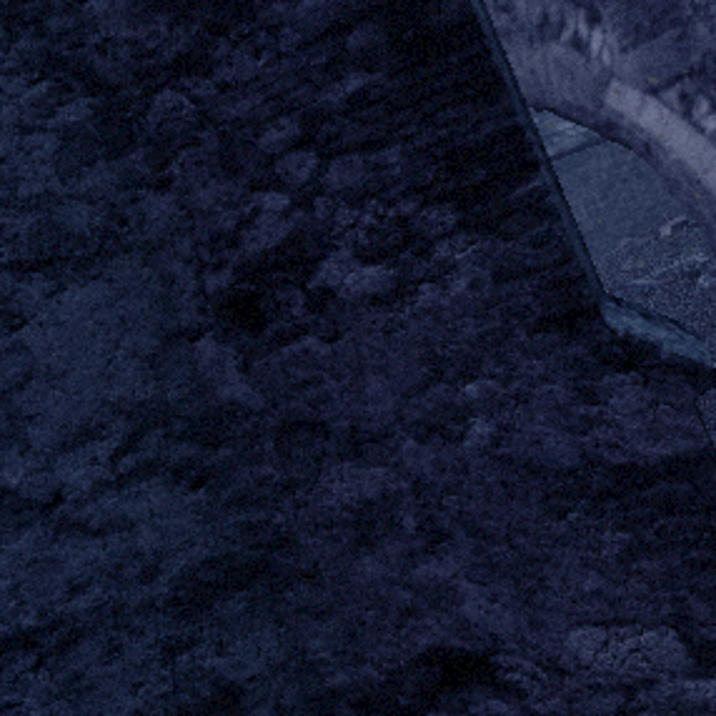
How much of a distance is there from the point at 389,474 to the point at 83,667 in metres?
1.42

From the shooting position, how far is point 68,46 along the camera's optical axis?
3.03m

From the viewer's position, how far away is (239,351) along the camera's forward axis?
322 cm

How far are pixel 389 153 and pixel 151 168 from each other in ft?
3.18

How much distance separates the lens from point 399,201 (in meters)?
2.95

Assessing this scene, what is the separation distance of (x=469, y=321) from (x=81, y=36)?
192 centimetres

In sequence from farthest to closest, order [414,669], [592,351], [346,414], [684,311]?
[684,311] > [414,669] > [346,414] > [592,351]

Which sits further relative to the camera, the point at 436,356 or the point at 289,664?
the point at 289,664

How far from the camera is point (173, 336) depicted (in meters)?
3.24

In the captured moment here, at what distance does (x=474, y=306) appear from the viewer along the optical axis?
2988mm

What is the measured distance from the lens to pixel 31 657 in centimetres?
307

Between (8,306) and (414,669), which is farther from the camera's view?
(414,669)

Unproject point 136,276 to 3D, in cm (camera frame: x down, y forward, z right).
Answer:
(-34, 317, -92)

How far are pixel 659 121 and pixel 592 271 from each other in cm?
292

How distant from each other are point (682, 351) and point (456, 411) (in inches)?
30.2

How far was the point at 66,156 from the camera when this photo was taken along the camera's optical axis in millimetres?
3046

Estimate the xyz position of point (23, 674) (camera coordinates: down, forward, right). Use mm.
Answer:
(1225, 3060, -1310)

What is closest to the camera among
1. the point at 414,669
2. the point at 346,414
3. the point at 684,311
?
the point at 346,414

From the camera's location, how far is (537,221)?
2.86 meters

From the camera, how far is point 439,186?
9.54ft

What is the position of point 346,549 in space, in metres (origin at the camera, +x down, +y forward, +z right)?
(0.75, 3.32, -0.07)

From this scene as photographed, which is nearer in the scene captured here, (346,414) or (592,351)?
(592,351)

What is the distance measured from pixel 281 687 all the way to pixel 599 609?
1300mm
